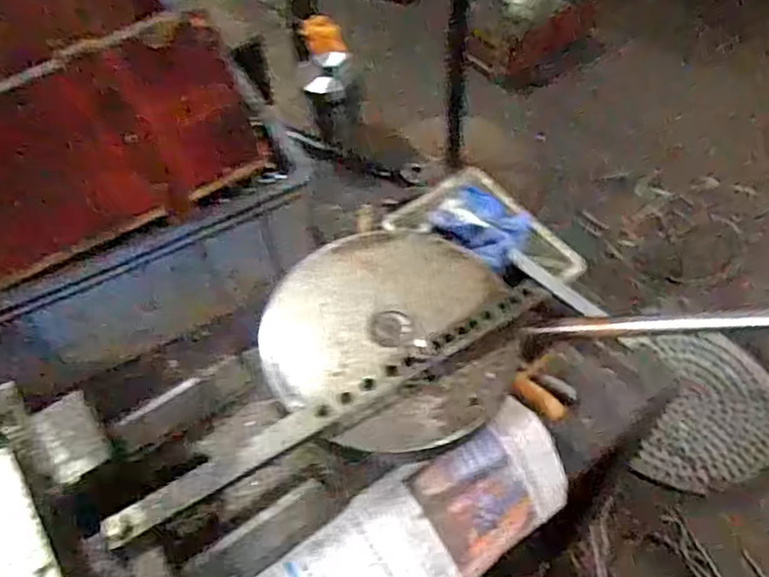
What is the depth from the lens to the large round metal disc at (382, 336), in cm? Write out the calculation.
Opposite edges: (259, 357), (515, 357)
Real span parallel to the image plane ≈ 19.1 cm
Span in the image = 515 - 259 = 256 px
Focal length ≈ 660 px
Distance = focal length * real span / span in the image = 660 * 19.1 / 256 = 49.2 cm
